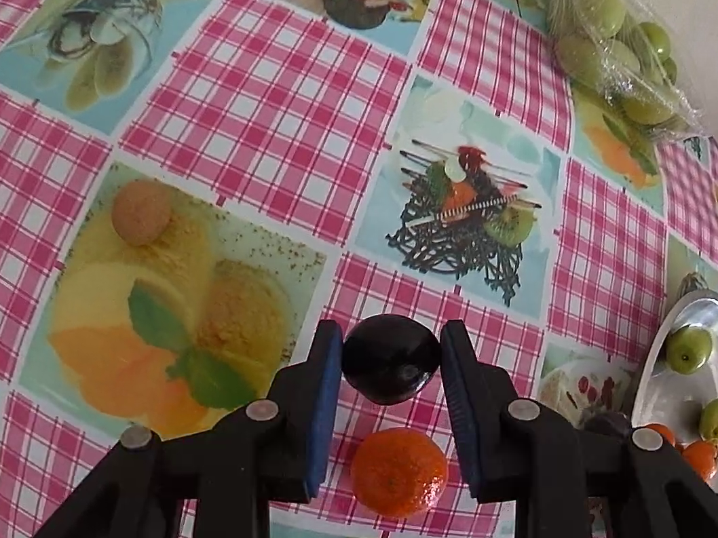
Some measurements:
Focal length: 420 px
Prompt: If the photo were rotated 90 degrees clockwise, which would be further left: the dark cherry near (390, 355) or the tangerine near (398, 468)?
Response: the tangerine

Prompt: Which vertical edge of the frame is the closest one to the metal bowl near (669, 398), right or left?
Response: right

